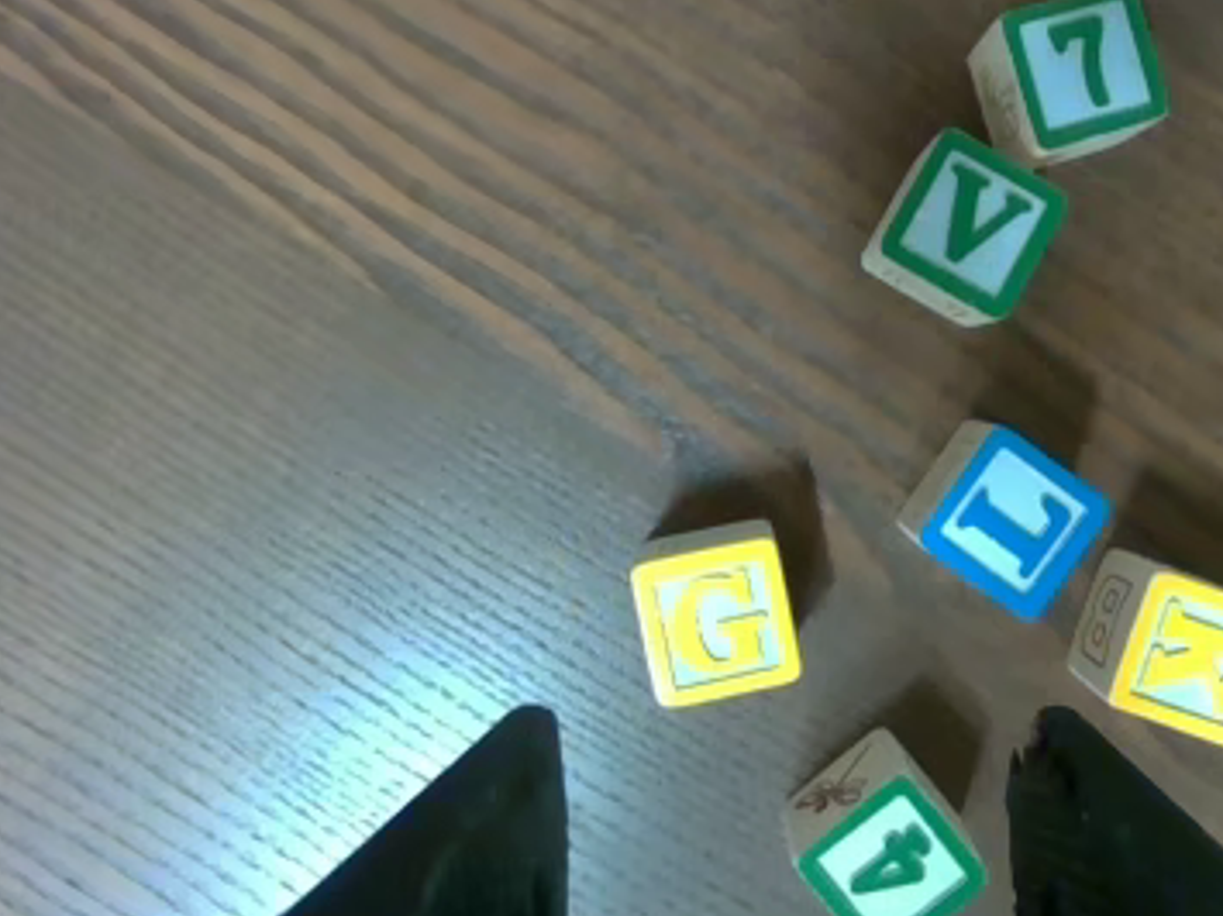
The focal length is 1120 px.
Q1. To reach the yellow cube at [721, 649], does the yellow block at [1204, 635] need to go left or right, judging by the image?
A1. left

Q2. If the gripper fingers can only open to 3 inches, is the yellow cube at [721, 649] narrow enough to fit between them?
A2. yes

